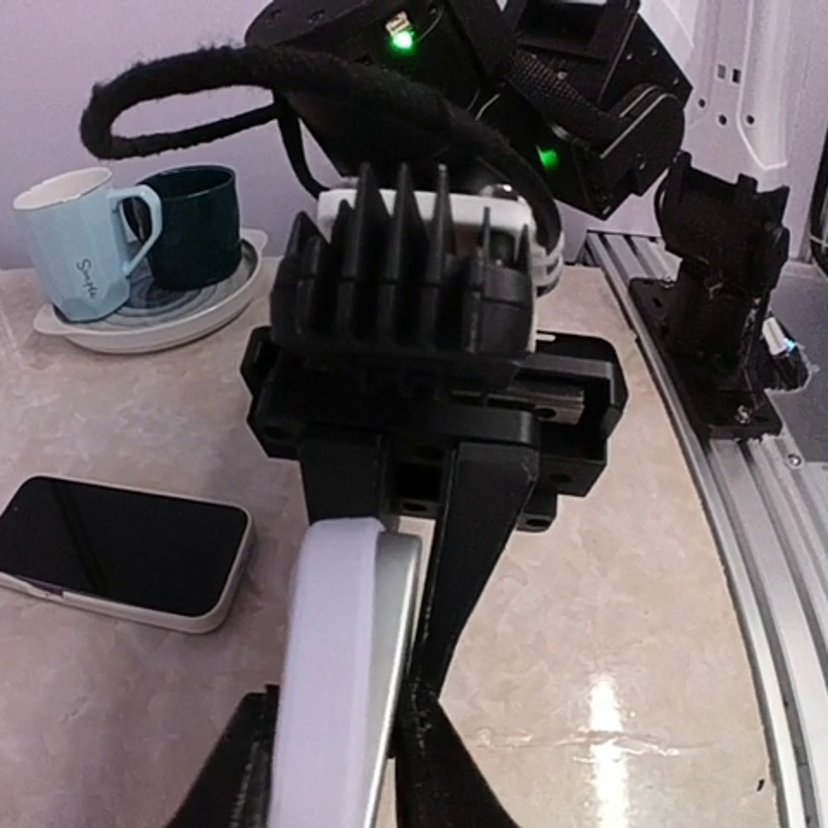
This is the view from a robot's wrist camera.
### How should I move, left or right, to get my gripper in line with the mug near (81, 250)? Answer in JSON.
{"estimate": "left"}

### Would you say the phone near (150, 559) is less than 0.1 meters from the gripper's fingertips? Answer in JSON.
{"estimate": false}

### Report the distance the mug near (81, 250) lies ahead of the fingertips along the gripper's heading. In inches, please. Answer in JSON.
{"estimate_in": 14.8}

